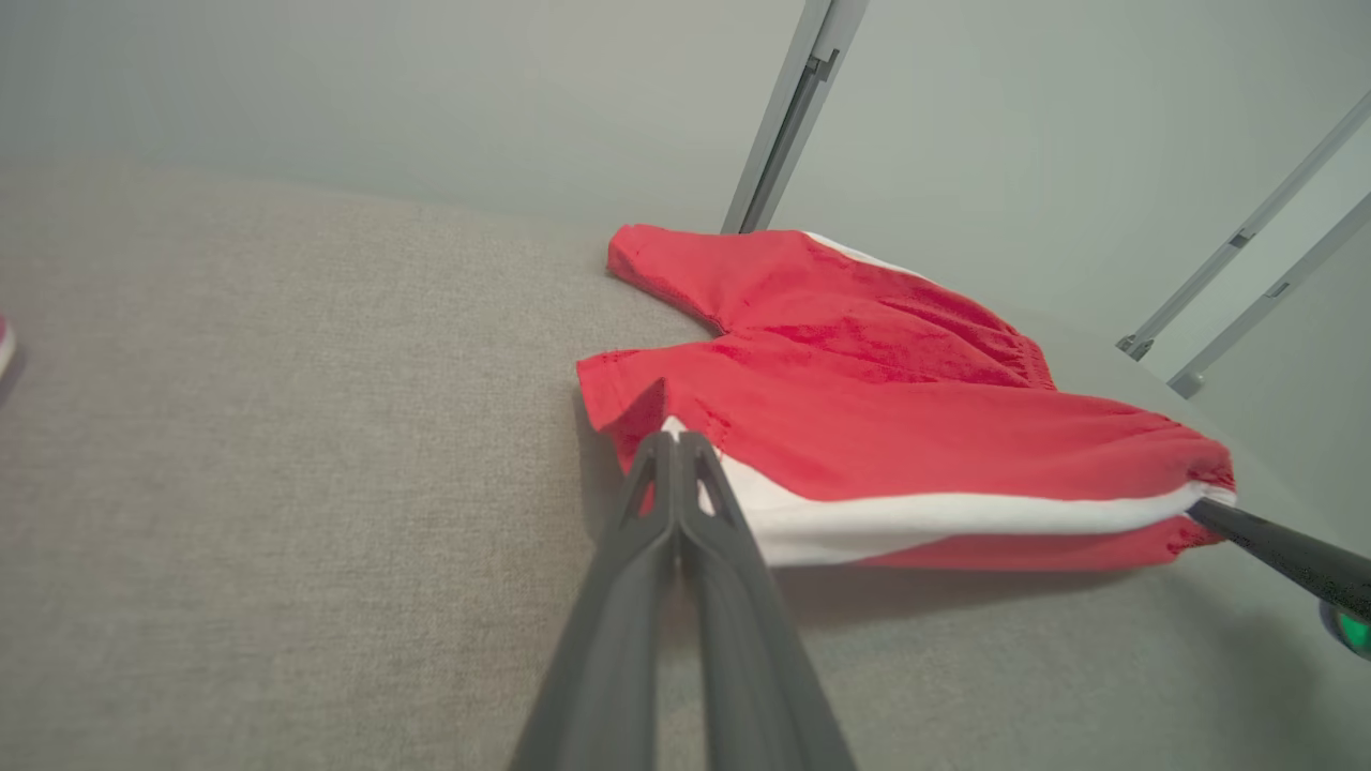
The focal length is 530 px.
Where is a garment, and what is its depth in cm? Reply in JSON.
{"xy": [878, 418], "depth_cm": 24.7}
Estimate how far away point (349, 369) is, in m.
0.20
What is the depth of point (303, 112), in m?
0.50
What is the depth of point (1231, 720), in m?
0.22
